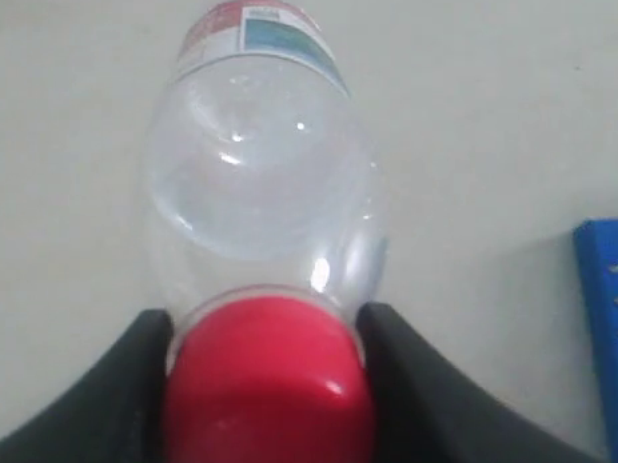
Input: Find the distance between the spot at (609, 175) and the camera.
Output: Somewhere near 45.4 centimeters.
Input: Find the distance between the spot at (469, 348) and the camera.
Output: Somewhere near 42.0 centimeters.
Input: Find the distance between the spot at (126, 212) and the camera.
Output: Somewhere near 46.6 centimeters.
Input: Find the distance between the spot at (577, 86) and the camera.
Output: Somewhere near 47.8 centimeters.
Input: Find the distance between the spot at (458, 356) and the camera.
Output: Somewhere near 41.9 centimeters.
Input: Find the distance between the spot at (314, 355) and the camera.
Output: Somewhere near 9.8 centimeters.
